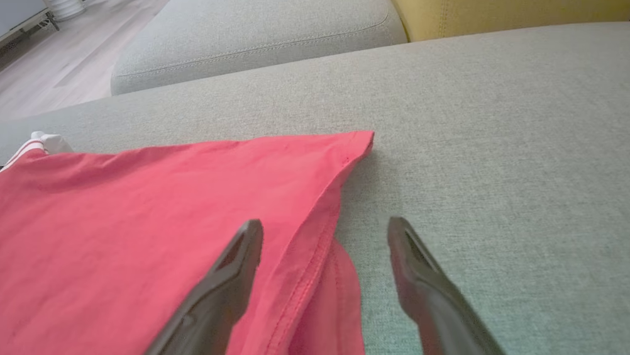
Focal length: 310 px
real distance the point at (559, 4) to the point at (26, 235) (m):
0.640
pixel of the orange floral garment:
not in frame
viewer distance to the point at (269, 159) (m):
0.216
